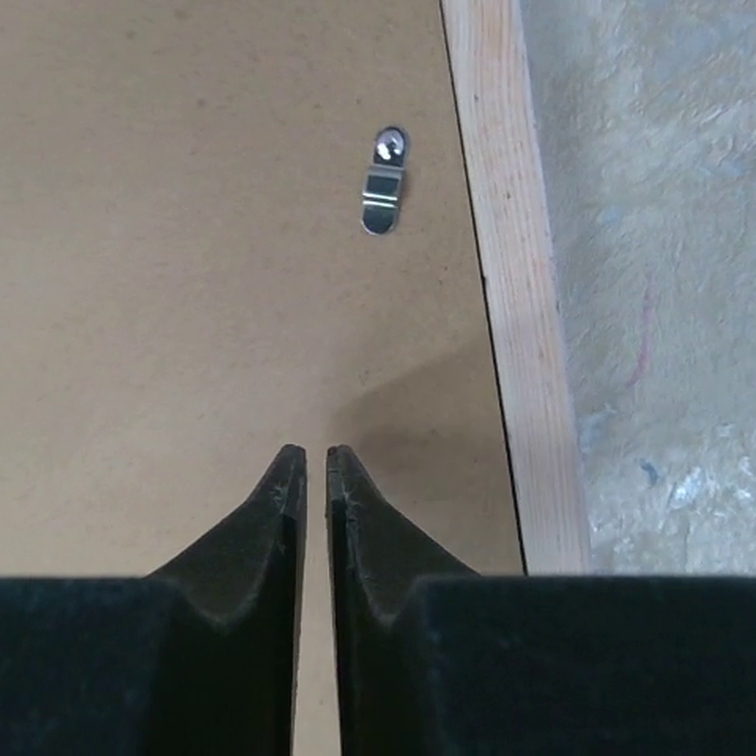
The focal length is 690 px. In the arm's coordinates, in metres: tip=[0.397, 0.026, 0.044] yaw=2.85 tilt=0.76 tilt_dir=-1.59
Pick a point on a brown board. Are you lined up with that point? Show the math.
Brown board: at (24, 290)
Going straight down, the gripper lands at: (349, 426)
Gap right in the image ≈ -0.094 m
Gap up in the image ≈ 0.035 m
Image right, in the arm's axes = (cos(yaw), sin(yaw)) = (cos(2.85), sin(2.85)) = (-0.958, 0.287)
Image up, in the arm's axes = (-sin(yaw), cos(yaw)) = (-0.287, -0.958)
Move = gap right × image right + gap up × image up = -0.094 × (-0.958, 0.287) + 0.035 × (-0.287, -0.958) = (0.080, -0.061) m
New position = tip + move = (0.397, 0.026) + (0.080, -0.061) = (0.477, -0.035) m
Length of the move = √(0.080² + (-0.061)²) = 0.101 m
Lined up (within 0.02 m)? 0.101 ≥ 0.02, so no
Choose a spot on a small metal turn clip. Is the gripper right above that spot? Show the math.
Small metal turn clip: at (381, 192)
Going straight down, the gripper lands at: (349, 426)
Gap right in the image ≈ 0.008 m
Gap up in the image ≈ 0.059 m
Image right, in the arm's axes = (cos(yaw), sin(yaw)) = (cos(2.85), sin(2.85)) = (-0.958, 0.287)
Image up, in the arm's axes = (-sin(yaw), cos(yaw)) = (-0.287, -0.958)
Move = gap right × image right + gap up × image up = 0.008 × (-0.958, 0.287) + 0.059 × (-0.287, -0.958) = (-0.025, -0.054) m
New position = tip + move = (0.397, 0.026) + (-0.025, -0.054) = (0.372, -0.028) m
Length of the move = √((-0.025)² + (-0.054)²) = 0.060 m
Lined up (within 0.02 m)? 0.060 ≥ 0.02, so no
